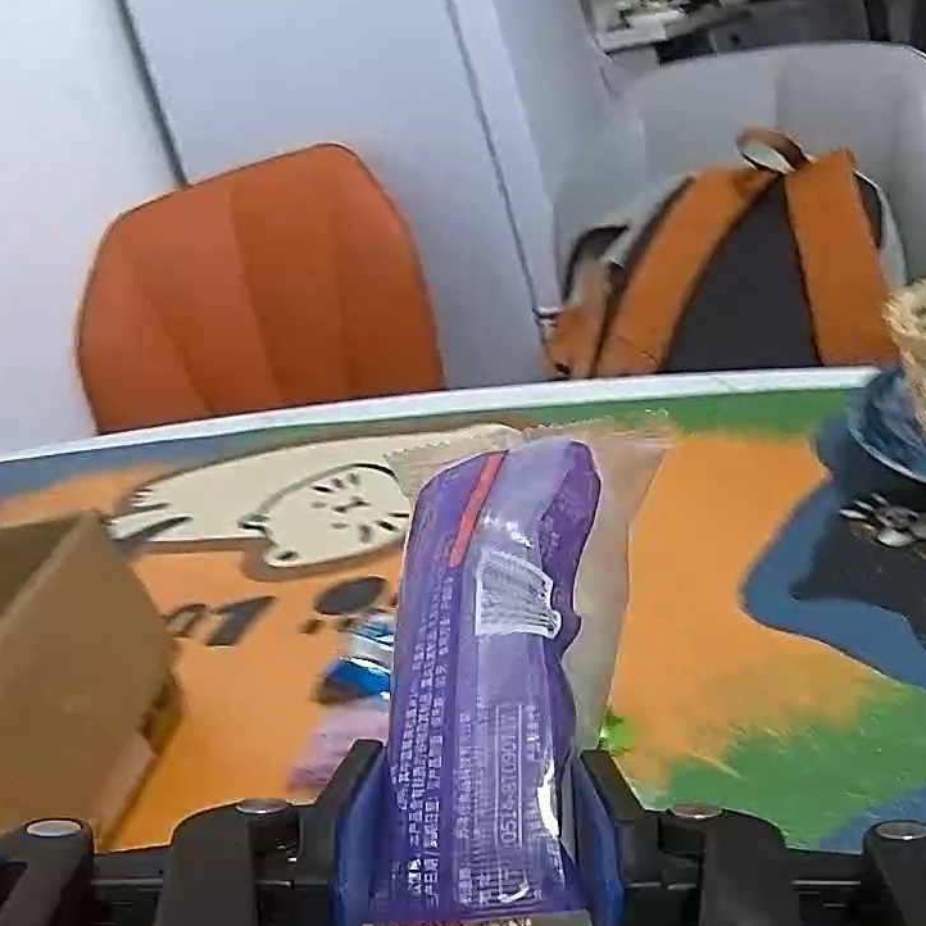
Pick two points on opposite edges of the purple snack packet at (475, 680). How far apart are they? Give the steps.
Actual span ~ 2.7 cm
Edges: (393, 677), (569, 685)
Span in pixels = sqrt((569 - 393)**2 + (685 - 677)**2) = 176 px
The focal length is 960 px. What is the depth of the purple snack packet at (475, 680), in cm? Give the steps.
Distance from the camera = focal length * actual span / span in pixels = 960 * 2.7 / 176 = 14.7 cm
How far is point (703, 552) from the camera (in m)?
0.41
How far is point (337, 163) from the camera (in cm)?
116.2
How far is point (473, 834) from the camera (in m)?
0.12
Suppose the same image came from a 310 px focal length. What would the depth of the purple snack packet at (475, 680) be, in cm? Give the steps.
Distance from the camera = focal length * actual span / span in pixels = 310 * 2.7 / 176 = 4.8 cm
